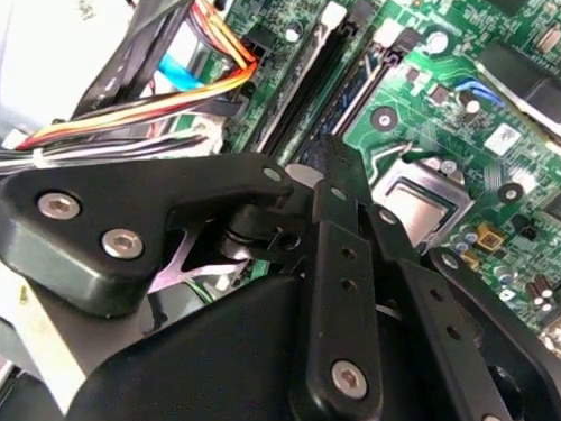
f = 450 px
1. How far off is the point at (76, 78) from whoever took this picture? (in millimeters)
About 216 millimetres
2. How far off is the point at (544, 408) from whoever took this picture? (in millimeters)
About 88 millimetres
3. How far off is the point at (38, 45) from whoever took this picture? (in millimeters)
About 209 millimetres
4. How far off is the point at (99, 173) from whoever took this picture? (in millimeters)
About 89 millimetres
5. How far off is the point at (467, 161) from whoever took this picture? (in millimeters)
About 204 millimetres
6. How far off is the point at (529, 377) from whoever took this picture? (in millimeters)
About 94 millimetres
